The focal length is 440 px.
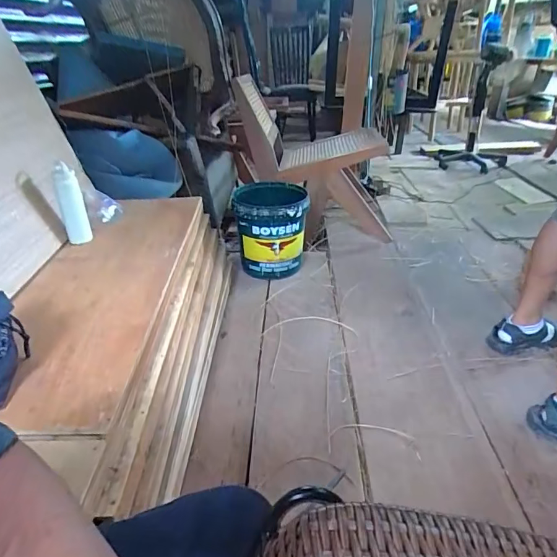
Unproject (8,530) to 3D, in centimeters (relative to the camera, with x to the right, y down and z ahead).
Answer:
(-17.2, 16.0, 27.8)

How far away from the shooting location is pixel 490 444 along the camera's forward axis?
1042 millimetres

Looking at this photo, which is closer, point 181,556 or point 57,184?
point 181,556

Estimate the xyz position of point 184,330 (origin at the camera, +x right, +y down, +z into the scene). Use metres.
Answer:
(-0.249, 0.137, 1.155)

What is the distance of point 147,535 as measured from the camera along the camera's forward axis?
1.358 ft

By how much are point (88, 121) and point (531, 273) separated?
1550 millimetres

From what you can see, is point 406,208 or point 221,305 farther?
point 406,208

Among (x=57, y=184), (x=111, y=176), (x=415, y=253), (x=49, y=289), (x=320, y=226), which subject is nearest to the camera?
(x=49, y=289)

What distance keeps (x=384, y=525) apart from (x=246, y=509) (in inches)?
7.15

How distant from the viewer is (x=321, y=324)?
148.7 centimetres

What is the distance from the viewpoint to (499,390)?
1.198m

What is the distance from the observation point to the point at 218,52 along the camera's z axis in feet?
5.940

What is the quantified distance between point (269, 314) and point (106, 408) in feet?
2.807

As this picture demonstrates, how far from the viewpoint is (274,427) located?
3.648 feet

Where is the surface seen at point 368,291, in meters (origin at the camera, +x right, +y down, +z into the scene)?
(0.341, 0.050, 1.655)

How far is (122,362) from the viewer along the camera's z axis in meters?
0.862

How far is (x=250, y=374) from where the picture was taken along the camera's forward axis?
128.6cm

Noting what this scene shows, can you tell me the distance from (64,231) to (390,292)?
111.9cm

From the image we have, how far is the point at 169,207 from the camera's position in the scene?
4.897ft

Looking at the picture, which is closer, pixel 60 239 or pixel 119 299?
pixel 119 299

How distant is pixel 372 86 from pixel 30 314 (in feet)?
7.431

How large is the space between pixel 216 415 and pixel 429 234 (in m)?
1.456

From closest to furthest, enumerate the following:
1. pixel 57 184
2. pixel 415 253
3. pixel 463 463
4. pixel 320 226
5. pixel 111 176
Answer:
1. pixel 463 463
2. pixel 57 184
3. pixel 111 176
4. pixel 415 253
5. pixel 320 226
